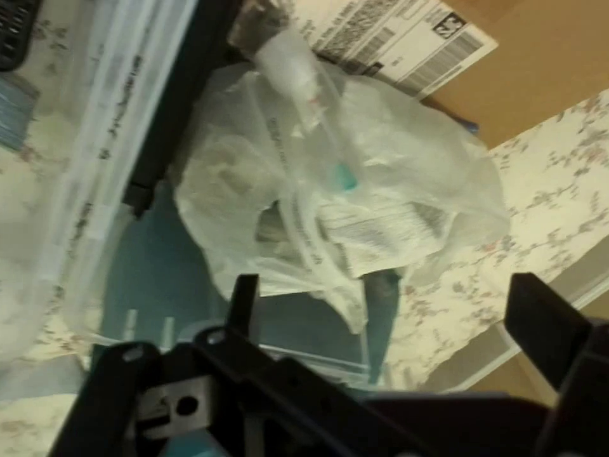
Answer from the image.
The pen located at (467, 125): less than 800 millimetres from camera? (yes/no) yes
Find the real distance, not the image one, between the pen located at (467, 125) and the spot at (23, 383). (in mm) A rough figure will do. around 459 millimetres
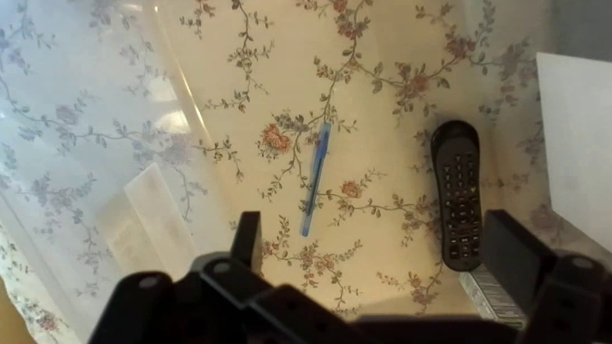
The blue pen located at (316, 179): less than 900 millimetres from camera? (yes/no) yes
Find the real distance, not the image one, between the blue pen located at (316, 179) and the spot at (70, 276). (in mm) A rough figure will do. around 363 millimetres
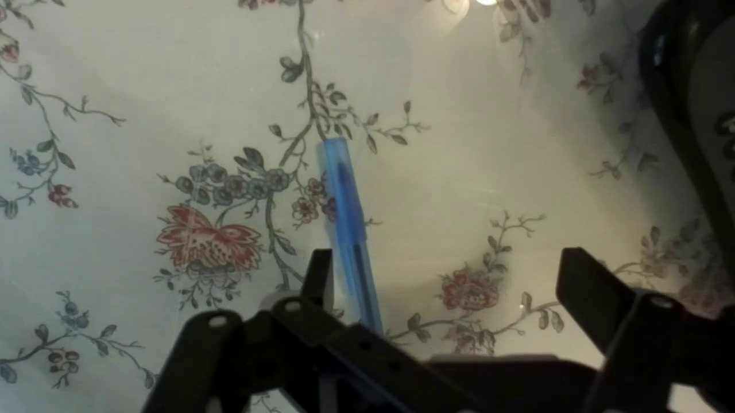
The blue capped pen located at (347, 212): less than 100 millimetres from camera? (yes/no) no
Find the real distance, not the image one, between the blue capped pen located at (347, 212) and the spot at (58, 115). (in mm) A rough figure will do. around 107 millimetres
